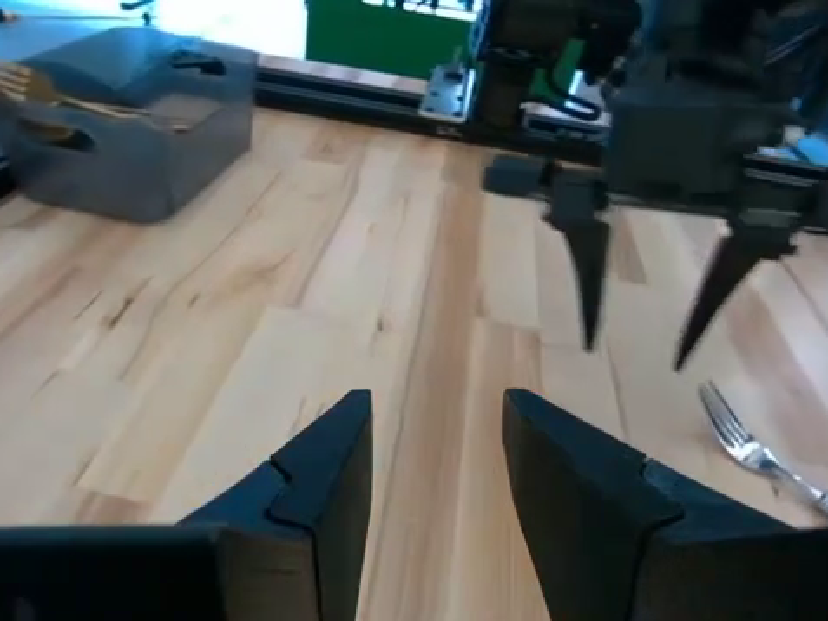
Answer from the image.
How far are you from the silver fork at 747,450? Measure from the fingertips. 27.6 cm.
